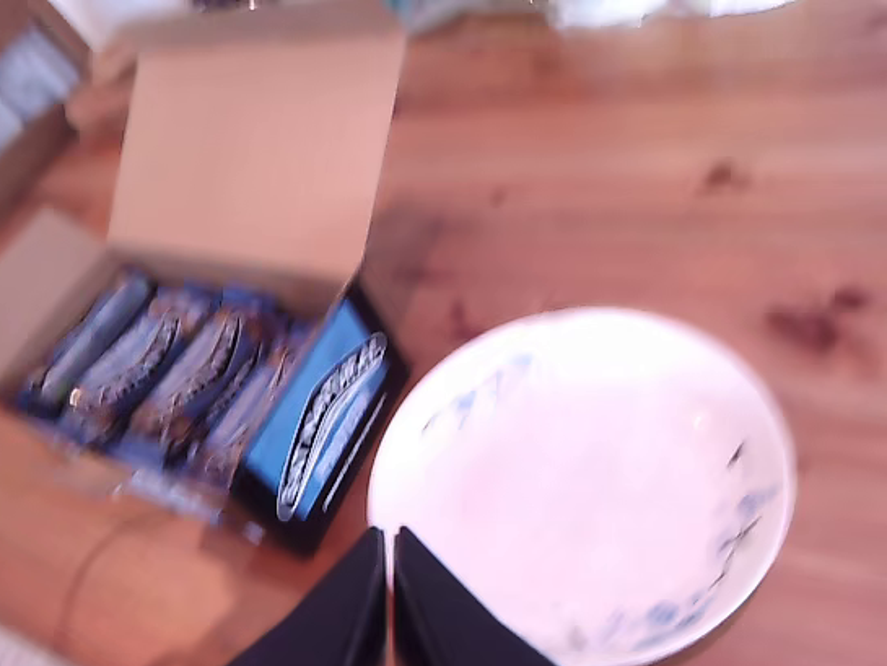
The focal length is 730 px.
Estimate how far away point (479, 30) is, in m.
0.689
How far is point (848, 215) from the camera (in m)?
0.412
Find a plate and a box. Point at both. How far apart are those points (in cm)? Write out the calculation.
Plate: at (591, 463), depth: about 37.4 cm
Box: at (256, 139), depth: about 45.0 cm
Gap across the image: about 26.4 cm
Depth gap = 45.0 - 37.4 = 7.6 cm
Total distance = sqrt(gap across the image^2 + depth gap^2) = sqrt(26.4^2 + 7.6^2) = 27.5 cm
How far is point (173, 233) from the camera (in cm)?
48.8
